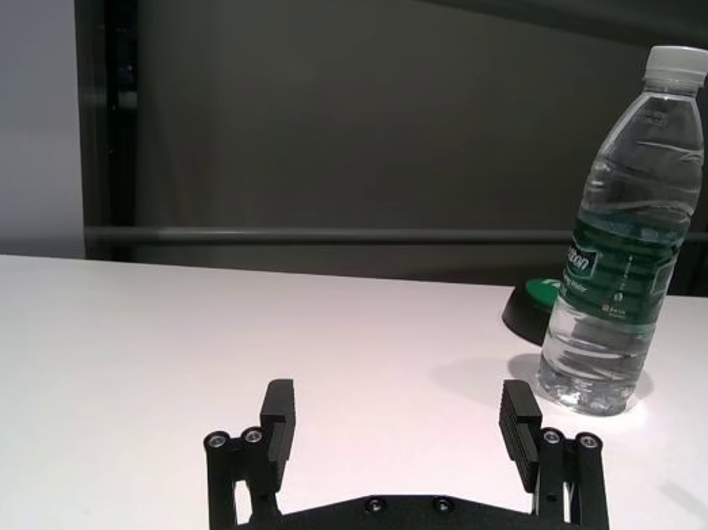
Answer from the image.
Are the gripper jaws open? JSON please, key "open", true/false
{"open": true}
What distance separates the spot at pixel (479, 260) from the bottle @ (627, 254), in centimetres?
79.2
Need the closer of the bottle @ (627, 254) and the spot at pixel (141, 45) to the camera.
bottle @ (627, 254)
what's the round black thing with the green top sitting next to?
the water bottle
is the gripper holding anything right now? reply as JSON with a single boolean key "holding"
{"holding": false}
